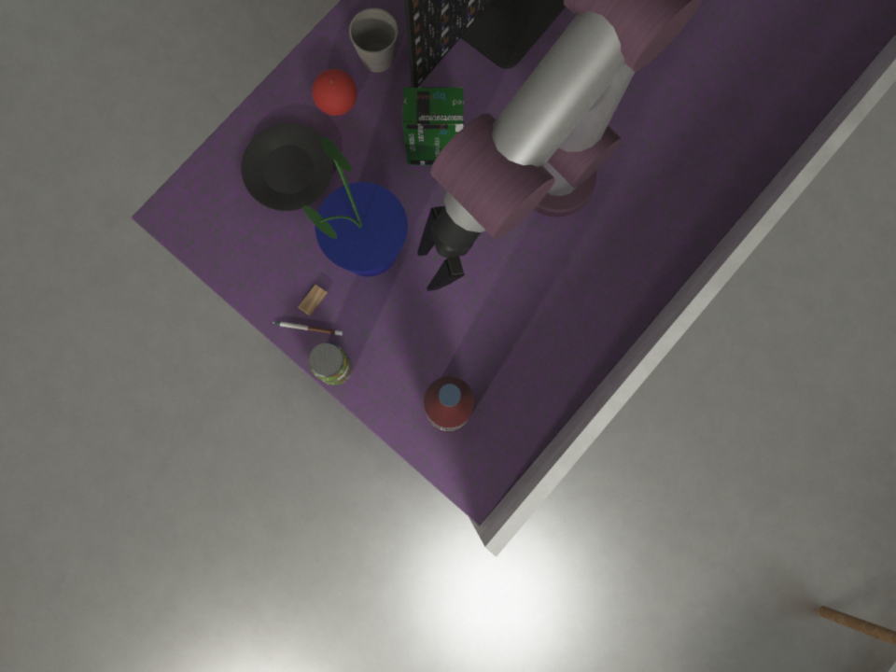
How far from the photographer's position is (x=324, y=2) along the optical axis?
7.881ft

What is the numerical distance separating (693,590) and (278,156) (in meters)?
1.48

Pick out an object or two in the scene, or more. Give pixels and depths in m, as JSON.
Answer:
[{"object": "bottle", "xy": [448, 403], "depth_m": 1.165}, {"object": "box", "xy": [430, 121], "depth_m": 1.353}]

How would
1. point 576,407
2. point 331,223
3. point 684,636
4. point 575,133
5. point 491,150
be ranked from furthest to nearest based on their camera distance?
1. point 684,636
2. point 576,407
3. point 331,223
4. point 575,133
5. point 491,150

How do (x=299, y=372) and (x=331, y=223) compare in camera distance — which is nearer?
(x=331, y=223)

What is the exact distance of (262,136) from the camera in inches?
59.92

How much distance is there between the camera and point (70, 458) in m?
2.20

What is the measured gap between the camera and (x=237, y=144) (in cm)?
153.6

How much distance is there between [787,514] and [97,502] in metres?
1.77

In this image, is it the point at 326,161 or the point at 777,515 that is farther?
the point at 777,515

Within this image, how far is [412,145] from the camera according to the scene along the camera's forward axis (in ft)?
4.72

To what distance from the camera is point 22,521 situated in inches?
85.74

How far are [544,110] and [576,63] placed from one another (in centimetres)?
6.1

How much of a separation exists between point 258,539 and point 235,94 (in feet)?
3.94

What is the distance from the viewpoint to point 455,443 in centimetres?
145.6

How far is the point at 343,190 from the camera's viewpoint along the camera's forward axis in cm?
138.4

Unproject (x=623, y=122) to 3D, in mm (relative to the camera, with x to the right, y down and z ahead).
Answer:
(317, -386, 1547)

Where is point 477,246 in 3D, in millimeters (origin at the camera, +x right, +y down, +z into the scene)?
(52, -157, 1509)
